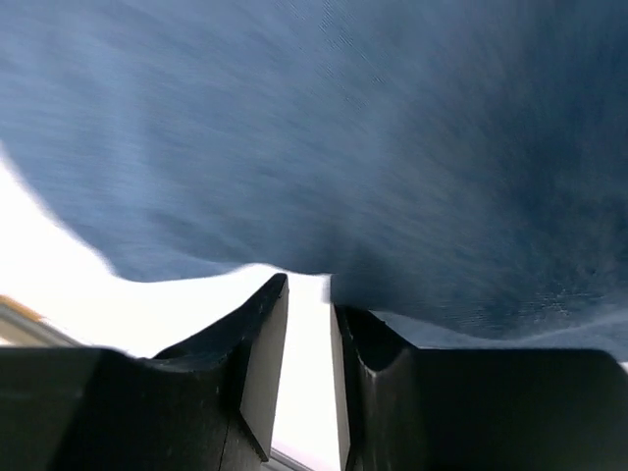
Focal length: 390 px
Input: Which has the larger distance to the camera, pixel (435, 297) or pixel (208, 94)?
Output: Pixel (435, 297)
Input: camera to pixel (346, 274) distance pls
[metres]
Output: 0.131 m
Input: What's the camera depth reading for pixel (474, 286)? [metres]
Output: 0.128 m
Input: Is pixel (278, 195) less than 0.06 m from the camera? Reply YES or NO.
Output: NO
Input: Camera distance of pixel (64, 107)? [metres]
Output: 0.116 m
